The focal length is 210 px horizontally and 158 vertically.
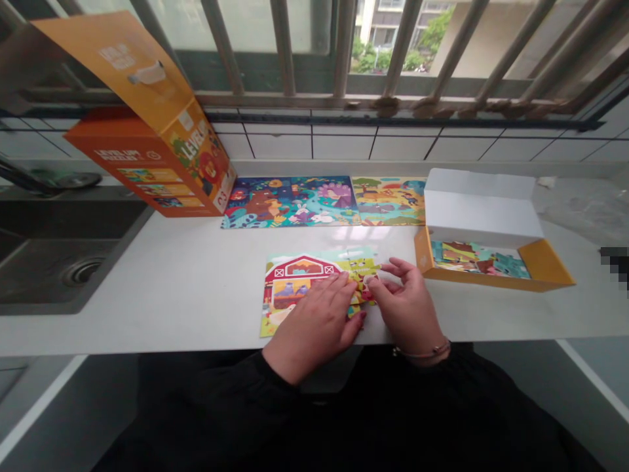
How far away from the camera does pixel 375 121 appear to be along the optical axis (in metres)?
0.459

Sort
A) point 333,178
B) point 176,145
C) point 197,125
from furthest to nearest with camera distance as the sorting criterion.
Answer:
1. point 333,178
2. point 197,125
3. point 176,145

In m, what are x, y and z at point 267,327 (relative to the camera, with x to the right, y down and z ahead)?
(-0.071, 0.187, 0.327)

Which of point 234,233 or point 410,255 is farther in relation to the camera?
point 234,233

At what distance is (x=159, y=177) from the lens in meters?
0.378

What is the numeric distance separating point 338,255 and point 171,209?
376mm

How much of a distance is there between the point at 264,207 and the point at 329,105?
31.4 cm

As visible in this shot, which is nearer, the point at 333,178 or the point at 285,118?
the point at 285,118

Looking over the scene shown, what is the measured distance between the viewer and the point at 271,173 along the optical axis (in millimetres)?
597

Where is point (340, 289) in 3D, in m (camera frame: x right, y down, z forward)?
(0.041, 0.111, 0.324)

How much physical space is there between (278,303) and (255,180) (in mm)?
429

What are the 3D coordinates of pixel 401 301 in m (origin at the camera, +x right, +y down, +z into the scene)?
(0.115, 0.115, 0.269)

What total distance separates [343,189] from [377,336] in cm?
43.8

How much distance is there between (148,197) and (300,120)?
0.375 metres

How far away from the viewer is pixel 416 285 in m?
0.290

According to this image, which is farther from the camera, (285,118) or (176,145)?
(285,118)

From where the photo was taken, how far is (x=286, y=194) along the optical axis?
0.543m

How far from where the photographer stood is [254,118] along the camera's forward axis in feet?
1.507

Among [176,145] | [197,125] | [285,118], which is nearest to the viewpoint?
[176,145]

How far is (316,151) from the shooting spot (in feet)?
1.745

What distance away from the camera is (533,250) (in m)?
0.379

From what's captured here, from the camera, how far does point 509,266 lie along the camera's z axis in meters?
0.377

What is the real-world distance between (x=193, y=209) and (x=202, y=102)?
0.941ft
